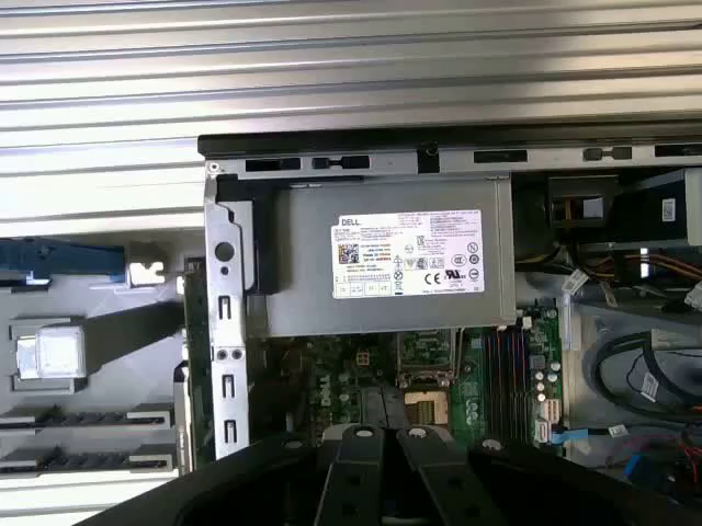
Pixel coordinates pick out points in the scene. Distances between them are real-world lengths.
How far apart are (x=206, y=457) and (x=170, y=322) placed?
116 mm

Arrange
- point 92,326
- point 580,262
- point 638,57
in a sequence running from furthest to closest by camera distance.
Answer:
point 638,57 > point 580,262 > point 92,326

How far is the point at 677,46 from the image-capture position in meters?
0.374

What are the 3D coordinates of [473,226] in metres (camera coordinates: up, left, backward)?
(0.021, -0.063, -0.223)

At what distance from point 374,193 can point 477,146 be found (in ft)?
0.182

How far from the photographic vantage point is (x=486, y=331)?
365 millimetres

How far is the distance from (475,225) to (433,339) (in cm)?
16.6

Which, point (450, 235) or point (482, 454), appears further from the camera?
point (450, 235)

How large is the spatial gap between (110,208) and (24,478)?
23.3cm

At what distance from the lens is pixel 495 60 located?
37.6 centimetres

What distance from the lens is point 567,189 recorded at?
8.82 inches

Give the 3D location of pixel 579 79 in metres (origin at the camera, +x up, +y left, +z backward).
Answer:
(0.164, -0.199, -0.375)

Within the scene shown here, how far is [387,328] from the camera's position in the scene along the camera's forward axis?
0.223 meters

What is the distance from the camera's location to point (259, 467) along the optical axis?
0.095 m

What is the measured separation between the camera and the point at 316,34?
376 mm

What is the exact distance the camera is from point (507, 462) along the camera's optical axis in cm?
10.0

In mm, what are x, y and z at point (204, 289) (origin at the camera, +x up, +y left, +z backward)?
(-17, 110, -322)

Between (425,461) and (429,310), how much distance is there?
129 mm

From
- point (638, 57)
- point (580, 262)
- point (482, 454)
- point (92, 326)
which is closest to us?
point (482, 454)

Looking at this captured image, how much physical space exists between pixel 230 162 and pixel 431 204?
0.335 feet

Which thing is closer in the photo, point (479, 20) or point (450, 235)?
point (450, 235)

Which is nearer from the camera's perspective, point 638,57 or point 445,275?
point 445,275

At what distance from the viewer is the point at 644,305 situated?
0.322 metres
